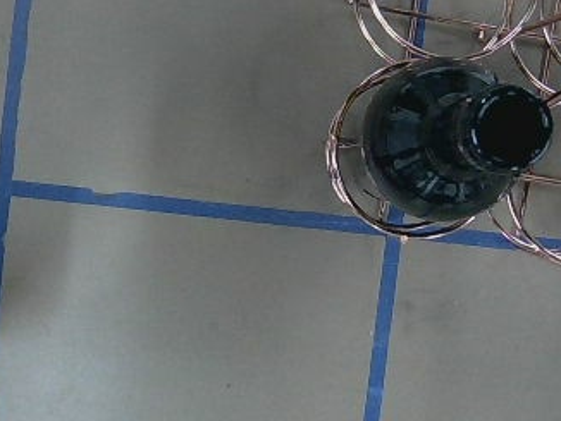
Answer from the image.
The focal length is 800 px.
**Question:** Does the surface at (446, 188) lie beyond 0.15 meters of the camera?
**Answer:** Yes.

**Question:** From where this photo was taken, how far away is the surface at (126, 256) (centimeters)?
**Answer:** Somewhere near 50.2 centimeters.

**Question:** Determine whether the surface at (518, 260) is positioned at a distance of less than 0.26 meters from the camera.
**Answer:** No.

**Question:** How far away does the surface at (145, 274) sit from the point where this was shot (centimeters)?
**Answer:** Close to 50.2 centimeters.

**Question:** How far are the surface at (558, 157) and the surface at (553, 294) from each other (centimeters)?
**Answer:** Best guess: 8.7 centimeters.

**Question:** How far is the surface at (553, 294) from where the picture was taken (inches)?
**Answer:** 19.6 inches or so.

